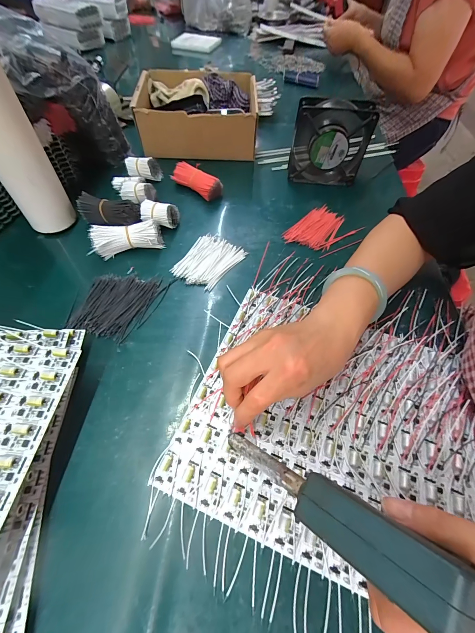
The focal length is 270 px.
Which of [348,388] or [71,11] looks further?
[71,11]

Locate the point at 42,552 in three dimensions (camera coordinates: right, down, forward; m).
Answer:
(-0.150, 0.181, 0.209)

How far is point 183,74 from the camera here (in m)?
0.523

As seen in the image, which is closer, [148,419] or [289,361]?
[289,361]

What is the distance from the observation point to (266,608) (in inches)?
7.75

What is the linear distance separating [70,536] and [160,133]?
54.8 centimetres

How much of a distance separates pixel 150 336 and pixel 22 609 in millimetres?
228

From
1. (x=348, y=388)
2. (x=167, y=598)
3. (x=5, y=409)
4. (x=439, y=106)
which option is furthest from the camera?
(x=439, y=106)

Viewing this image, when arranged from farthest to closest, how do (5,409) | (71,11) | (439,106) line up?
(439,106) → (71,11) → (5,409)

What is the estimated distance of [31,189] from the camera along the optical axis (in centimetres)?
34.7

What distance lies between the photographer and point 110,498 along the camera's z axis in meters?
0.233

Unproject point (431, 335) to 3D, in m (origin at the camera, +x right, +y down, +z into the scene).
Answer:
(0.227, 0.022, 0.319)

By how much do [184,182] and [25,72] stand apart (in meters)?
0.224

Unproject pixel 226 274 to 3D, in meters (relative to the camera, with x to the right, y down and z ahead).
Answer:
(-0.016, -0.059, 0.377)

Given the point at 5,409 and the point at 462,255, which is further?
the point at 462,255

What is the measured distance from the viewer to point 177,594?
202mm

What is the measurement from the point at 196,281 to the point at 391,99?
0.943m

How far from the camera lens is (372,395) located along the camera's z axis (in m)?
0.289

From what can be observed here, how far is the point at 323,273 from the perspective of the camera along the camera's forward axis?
38.2 centimetres

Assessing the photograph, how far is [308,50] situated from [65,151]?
916 mm

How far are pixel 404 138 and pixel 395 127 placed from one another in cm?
4.5

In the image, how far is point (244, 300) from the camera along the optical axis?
0.351 meters

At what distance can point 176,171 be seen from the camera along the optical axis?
18.20 inches
